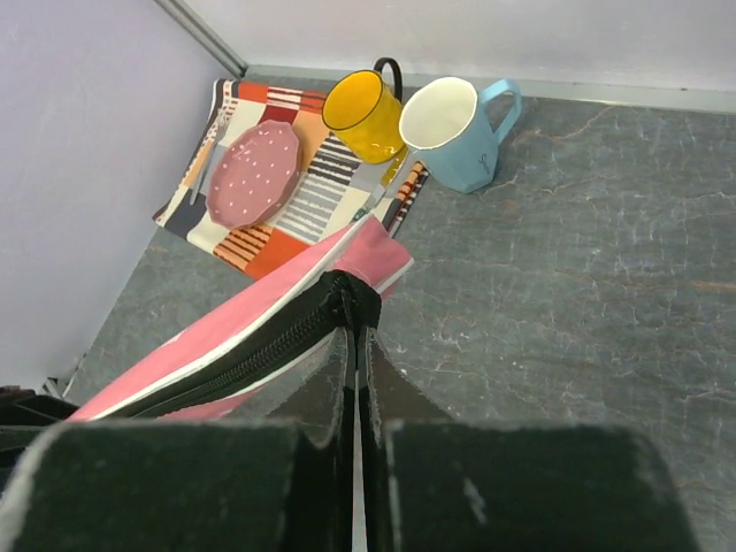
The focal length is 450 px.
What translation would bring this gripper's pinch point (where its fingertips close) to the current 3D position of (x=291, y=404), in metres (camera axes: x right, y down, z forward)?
(-0.012, 0.004, -0.063)

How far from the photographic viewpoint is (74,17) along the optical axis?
717 millimetres

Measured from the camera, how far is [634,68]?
461 mm

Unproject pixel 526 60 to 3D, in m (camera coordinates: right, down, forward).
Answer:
(0.189, -0.256, 0.527)

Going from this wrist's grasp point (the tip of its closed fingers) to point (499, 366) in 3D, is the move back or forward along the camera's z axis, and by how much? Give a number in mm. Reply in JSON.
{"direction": "forward", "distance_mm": 286}

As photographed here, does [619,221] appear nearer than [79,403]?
Yes

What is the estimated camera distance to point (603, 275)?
0.415m

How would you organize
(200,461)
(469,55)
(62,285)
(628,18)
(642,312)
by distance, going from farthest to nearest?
(62,285) > (469,55) > (628,18) > (642,312) > (200,461)

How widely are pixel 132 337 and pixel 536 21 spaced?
0.751 metres

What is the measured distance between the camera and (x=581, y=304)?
1.364 feet

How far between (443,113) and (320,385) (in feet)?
1.302

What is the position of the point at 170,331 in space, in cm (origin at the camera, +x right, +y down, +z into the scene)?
(-31.2, 8.7, 71.7)

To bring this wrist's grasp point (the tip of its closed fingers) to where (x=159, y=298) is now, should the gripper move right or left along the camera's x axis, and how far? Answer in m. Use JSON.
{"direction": "left", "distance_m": 0.352}

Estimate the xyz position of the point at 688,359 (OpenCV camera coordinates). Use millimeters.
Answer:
(260, 66, 359)

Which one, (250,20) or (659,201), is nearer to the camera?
(659,201)

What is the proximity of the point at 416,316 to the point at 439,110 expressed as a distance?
0.709 feet

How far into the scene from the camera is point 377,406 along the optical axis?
8.5cm

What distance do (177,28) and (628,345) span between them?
89.7 cm

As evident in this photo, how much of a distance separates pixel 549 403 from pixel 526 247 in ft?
0.512

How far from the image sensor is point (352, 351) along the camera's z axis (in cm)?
12.1

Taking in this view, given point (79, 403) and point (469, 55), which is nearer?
point (469, 55)

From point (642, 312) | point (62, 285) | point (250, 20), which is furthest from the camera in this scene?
point (62, 285)

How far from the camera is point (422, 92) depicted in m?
0.456

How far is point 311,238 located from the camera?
62.3 centimetres

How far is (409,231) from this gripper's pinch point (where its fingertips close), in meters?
0.407

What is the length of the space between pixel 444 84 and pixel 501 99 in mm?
134

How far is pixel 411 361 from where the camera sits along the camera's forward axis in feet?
1.591
